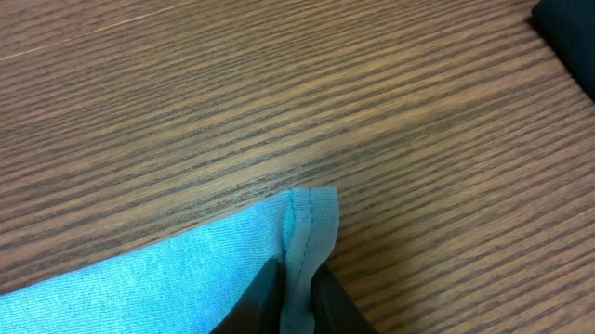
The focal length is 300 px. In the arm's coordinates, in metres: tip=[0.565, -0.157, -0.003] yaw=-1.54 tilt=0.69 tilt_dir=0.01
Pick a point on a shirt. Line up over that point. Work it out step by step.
Shirt: at (311, 218)
Where the gripper would land: (294, 276)
Error right in the image ~ 0.006 m
Error up in the image ~ 0.018 m
Image right, in the arm's axes = (cos(yaw), sin(yaw)) = (cos(-1.54), sin(-1.54)) = (0.031, -1.000)
Image up, in the arm's axes = (-sin(yaw), cos(yaw)) = (1.000, 0.031)
Move = error right * image right + error up * image up = 0.006 * (0.031, -1.000) + 0.018 * (1.000, 0.031) = (0.018, -0.005) m
Goal = tip + move = (0.565, -0.157) + (0.018, -0.005) = (0.583, -0.162) m
Distance to move = sqrt(0.018**2 + (-0.005)**2) = 0.019 m
Already lined up (within 0.02 m)? 0.019 < 0.02, so yes
